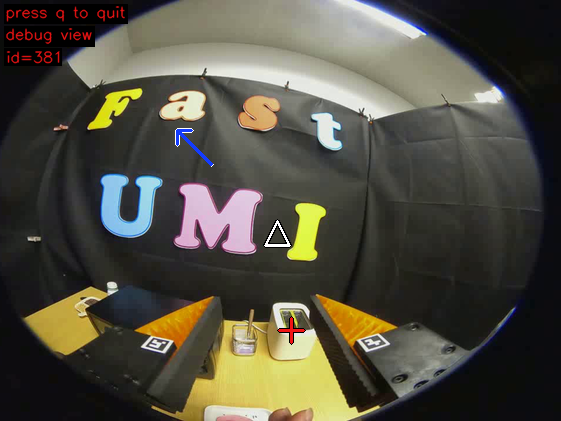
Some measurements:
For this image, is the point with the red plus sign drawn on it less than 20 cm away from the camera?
No.
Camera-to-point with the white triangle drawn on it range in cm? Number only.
83.8
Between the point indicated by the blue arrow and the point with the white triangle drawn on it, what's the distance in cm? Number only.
71.9
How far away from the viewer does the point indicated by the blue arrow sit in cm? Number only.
72.3
